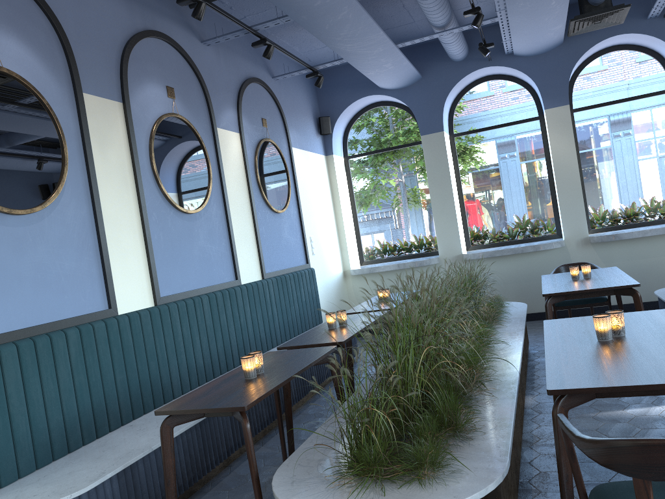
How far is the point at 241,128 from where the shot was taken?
19.6ft

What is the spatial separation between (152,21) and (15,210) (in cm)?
231

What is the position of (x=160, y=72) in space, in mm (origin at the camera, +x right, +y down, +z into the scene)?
(-1431, -1474, 4798)

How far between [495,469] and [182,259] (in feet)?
10.6

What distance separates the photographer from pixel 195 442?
142 inches

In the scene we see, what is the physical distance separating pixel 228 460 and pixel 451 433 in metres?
1.97

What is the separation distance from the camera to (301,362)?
3.33m

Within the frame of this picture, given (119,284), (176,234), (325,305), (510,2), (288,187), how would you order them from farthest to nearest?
(325,305), (288,187), (510,2), (176,234), (119,284)

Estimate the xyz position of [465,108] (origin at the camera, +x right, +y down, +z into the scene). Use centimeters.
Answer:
(188, -200, 817)

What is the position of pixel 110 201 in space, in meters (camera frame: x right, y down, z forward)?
(-1.55, -0.33, 4.02)

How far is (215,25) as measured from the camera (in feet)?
19.1

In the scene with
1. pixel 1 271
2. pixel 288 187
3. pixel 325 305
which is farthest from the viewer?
pixel 325 305

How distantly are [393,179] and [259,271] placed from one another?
11.1 feet

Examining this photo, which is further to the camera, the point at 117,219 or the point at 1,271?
the point at 117,219

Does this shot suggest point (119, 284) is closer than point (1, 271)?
No

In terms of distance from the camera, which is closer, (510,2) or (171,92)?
(171,92)

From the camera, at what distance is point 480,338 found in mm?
4015

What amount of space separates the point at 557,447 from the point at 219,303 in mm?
3410

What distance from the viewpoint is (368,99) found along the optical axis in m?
8.33

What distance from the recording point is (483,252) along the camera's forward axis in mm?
7439

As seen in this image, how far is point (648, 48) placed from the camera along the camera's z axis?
289 inches

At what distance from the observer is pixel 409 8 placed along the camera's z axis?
21.3ft

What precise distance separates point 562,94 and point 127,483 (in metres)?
6.65
